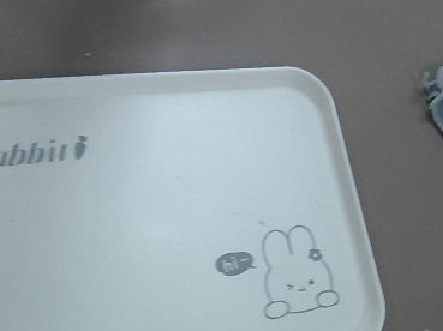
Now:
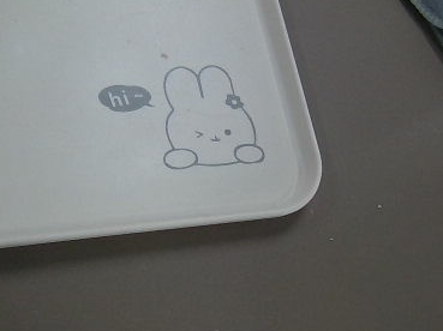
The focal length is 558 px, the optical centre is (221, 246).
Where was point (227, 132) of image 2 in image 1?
[311, 282]
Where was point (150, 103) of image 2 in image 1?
[253, 265]
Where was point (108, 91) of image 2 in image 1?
[222, 259]
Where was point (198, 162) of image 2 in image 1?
[290, 311]
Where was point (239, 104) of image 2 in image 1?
[319, 257]
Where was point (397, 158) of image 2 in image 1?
[441, 287]
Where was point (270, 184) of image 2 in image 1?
[345, 322]
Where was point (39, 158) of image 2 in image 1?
[176, 323]
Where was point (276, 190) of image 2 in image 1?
[349, 327]
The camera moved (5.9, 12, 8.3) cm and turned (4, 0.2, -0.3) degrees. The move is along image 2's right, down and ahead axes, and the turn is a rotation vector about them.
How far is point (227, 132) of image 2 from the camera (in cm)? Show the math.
Match in image 1: (311, 282)
Lens distortion: small
Corrected for the turn = (311, 282) rotated by (-4, -0.2, 0.3) degrees = (309, 322)
Shift in y = 322 - 132 = 190 px
Pixels from centre = 322 - 246 = 76 px
Depth = (focal length · move down - pixels from centre · move ahead) / shift = (558 · 12 - 76 · 8.3) / 190 = (6696 - 630.8) / 190 = 6065.2 / 190 = 31.9 cm
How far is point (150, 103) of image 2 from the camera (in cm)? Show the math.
Match in image 1: (253, 265)
Lens distortion: small
Corrected for the turn = (253, 265) rotated by (-4, -0.2, 0.3) degrees = (251, 304)
Shift in y = 304 - 103 = 201 px
Pixels from centre = 304 - 246 = 58 px
Depth = (focal length · move down - pixels from centre · move ahead) / shift = (558 · 12 - 58 · 8.3) / 201 = (6696 - 481.4) / 201 = 6214.6 / 201 = 30.9 cm
